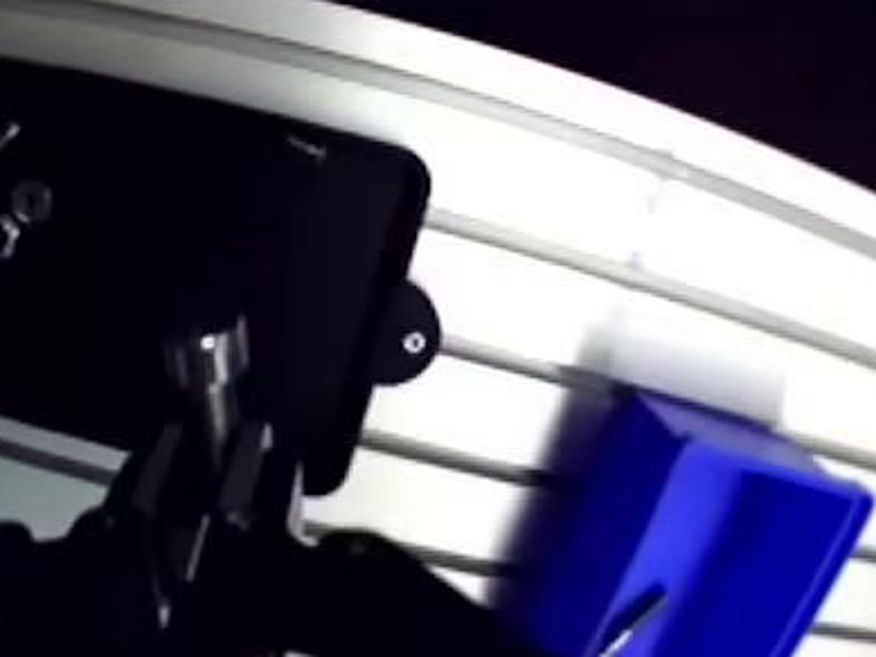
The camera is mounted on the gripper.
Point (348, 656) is 24.3cm above the tabletop.
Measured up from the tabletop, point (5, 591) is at 25.2cm.
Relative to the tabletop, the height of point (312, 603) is 23.8cm.
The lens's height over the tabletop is 35.0cm.
